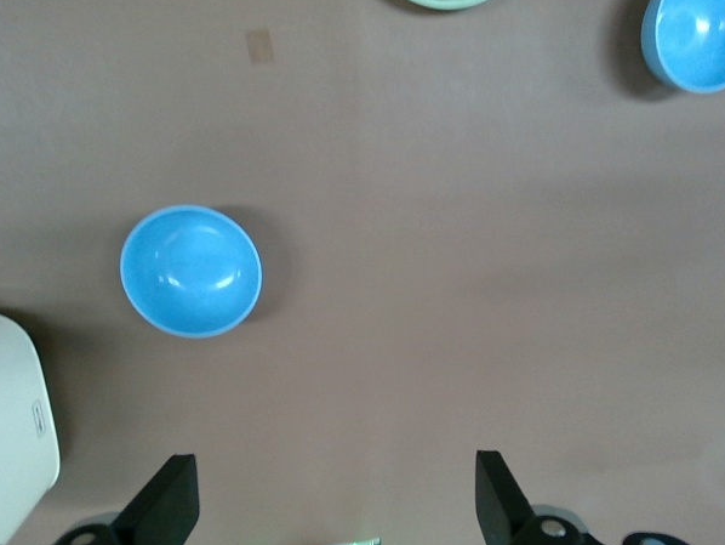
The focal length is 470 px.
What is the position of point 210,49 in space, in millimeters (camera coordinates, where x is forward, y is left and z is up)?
(466, 149, 219)

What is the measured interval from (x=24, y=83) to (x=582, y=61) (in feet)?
1.876

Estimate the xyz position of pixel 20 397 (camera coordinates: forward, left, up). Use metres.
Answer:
(0.479, 0.351, -0.128)

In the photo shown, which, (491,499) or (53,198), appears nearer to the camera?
(491,499)

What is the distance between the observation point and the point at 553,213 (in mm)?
562

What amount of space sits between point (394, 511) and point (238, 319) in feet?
1.223

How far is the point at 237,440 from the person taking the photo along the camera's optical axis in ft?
1.926

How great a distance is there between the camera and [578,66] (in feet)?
1.703

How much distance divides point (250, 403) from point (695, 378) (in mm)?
622

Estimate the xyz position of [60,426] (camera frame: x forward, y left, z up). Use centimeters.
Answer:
(55.1, 35.7, -18.2)

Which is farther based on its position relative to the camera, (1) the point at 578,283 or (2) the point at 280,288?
(1) the point at 578,283

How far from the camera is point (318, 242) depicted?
21.00 inches

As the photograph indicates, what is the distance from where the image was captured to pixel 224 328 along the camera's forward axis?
1.601 feet

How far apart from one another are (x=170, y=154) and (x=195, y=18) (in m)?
0.132

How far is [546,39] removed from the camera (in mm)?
507

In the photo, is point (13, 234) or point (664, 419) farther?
point (664, 419)

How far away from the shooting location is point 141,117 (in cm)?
47.5

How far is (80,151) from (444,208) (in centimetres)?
38.6

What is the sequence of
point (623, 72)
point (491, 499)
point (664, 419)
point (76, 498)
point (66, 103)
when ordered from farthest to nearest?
point (664, 419), point (76, 498), point (623, 72), point (66, 103), point (491, 499)

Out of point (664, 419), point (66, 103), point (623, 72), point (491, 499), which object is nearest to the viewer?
point (491, 499)

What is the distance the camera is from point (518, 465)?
658 mm

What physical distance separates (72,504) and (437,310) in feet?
1.690

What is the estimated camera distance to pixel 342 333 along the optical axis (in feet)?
1.861
